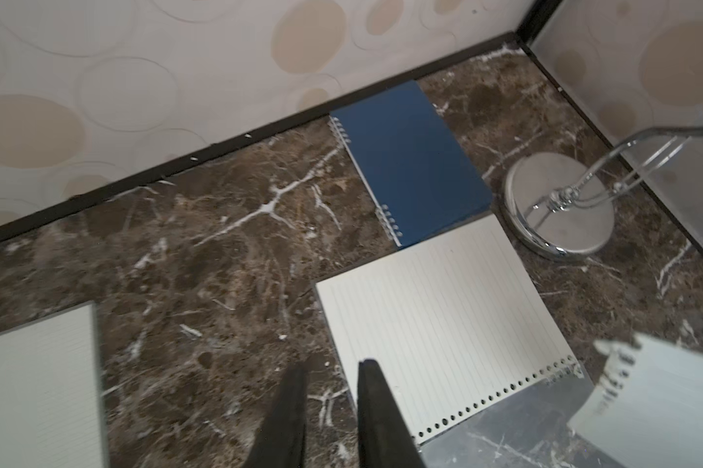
need distance the small notebook at (17, 403) to the dark-blue notebook at (408, 160)
[inches]

roughly 19.9 inches

What is the real-world size of the dark-blue notebook at (408, 160) at its longest (inches)?

roughly 8.5 inches

